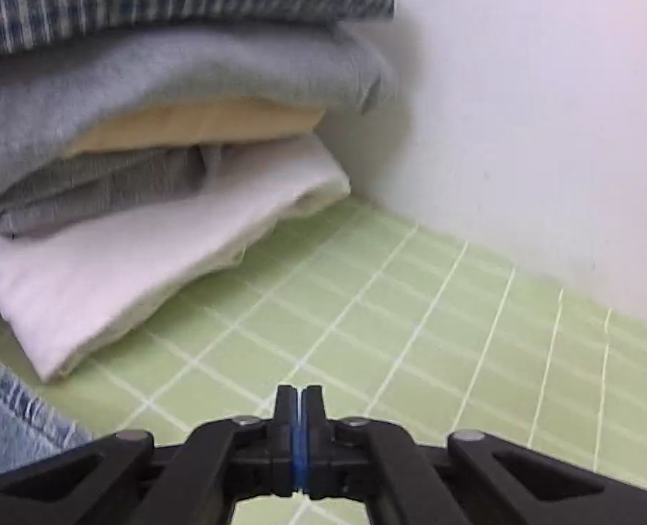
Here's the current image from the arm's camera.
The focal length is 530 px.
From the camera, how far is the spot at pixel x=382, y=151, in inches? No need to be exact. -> The spot at pixel x=382, y=151 sits about 17 inches away.
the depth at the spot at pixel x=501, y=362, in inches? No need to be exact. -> 13 inches from the camera.
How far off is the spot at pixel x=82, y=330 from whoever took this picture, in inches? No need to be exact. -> It's about 9 inches away.
